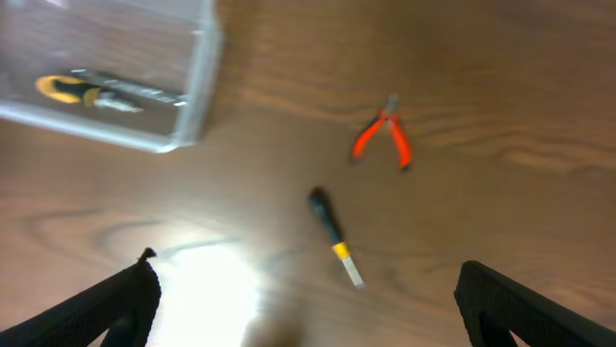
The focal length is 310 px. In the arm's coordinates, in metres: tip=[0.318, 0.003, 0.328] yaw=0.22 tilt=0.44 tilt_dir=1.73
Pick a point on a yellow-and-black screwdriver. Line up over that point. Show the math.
Yellow-and-black screwdriver: pixel (320, 201)
Where the gripper would land: (299, 199)
Offset right in the picture ≈ 0.028 m
Offset up in the picture ≈ -0.003 m
Picture right, in the arm's axes = (cos(yaw), sin(yaw)) = (cos(0.22), sin(0.22)) = (0.976, 0.218)
Picture up, in the arm's axes = (-sin(yaw), cos(yaw)) = (-0.218, 0.976)
Move = offset right × picture right + offset up × picture up = 0.028 × (0.976, 0.218) + (-0.003) × (-0.218, 0.976) = (0.028, 0.003) m
New position = tip + move = (0.318, 0.003) + (0.028, 0.003) = (0.346, 0.006) m
Length of the move = √(0.028² + 0.003²) = 0.028 m
Lined up before moving (within 0.02 m)? 0.028 ≥ 0.02, so no
